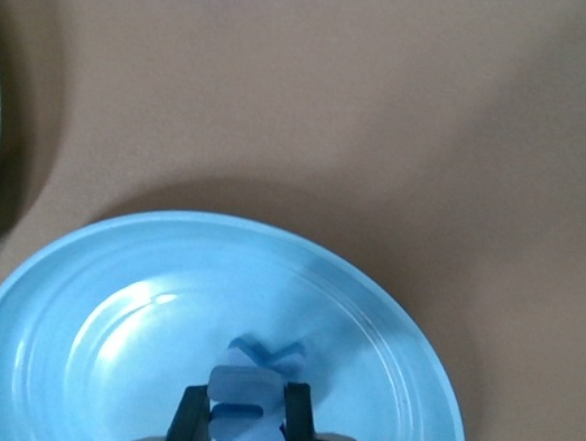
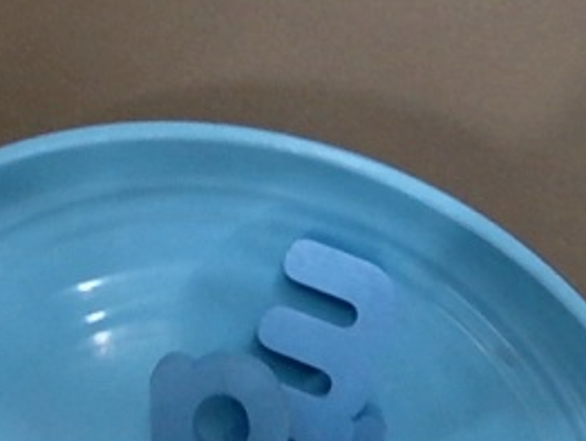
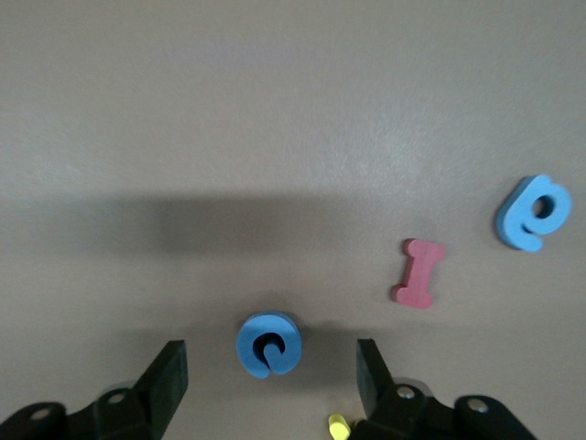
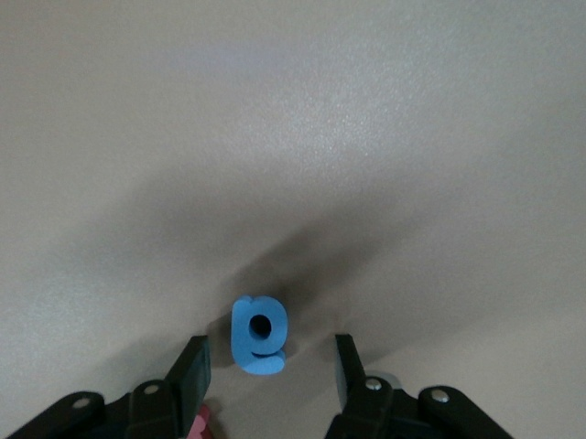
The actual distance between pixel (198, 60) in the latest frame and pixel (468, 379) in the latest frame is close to 18 centimetres.
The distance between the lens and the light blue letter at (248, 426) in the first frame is 15 centimetres.
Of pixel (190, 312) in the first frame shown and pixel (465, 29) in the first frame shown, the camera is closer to pixel (465, 29) in the first frame shown.
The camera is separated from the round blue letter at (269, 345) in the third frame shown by 17 centimetres.
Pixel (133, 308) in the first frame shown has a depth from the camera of 21 centimetres.
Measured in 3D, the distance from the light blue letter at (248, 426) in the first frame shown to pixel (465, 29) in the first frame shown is 15 centimetres.
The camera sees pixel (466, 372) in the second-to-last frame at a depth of 18 centimetres.
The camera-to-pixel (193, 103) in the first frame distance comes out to 19 centimetres.
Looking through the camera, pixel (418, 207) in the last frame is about 15 centimetres away.
